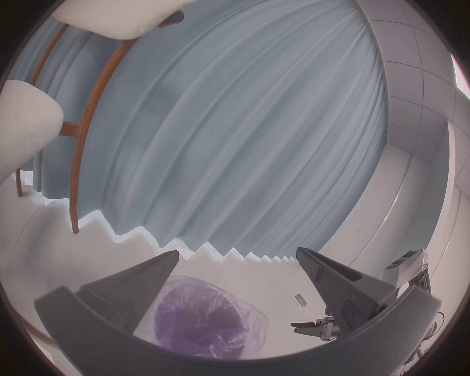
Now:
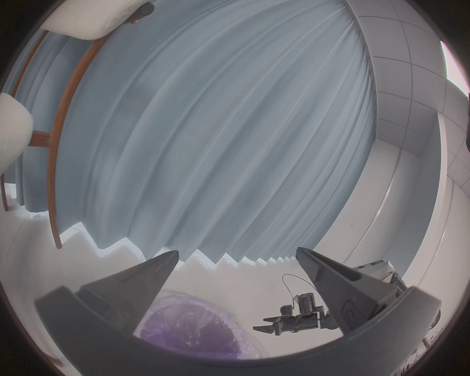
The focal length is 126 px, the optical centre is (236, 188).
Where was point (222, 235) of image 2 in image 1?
[232, 229]
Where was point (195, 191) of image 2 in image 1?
[210, 185]
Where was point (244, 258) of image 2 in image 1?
[250, 253]
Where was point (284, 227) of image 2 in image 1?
[290, 225]
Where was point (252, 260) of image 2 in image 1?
[258, 256]
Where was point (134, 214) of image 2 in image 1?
[151, 204]
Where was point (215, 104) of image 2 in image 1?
[233, 106]
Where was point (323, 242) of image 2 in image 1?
[329, 245]
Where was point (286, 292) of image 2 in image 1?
[290, 290]
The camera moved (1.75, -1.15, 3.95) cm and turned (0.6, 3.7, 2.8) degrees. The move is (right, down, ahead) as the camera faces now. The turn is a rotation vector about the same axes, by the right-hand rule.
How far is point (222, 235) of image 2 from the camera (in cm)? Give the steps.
Match in image 1: (232, 229)
Lens distortion: small
Corrected for the turn = (232, 229) rotated by (-0.6, -3.7, -2.8) degrees = (226, 231)
Shift in x = 226 - 222 = 4 px, too small to triangulate
Depth: about 66.0 cm
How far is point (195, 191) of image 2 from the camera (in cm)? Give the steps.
Match in image 1: (210, 185)
Lens distortion: small
Corrected for the turn = (210, 185) rotated by (-0.6, -3.7, -2.8) degrees = (201, 188)
Shift in x = 201 - 195 = 6 px, too small to triangulate
Depth: about 50.4 cm
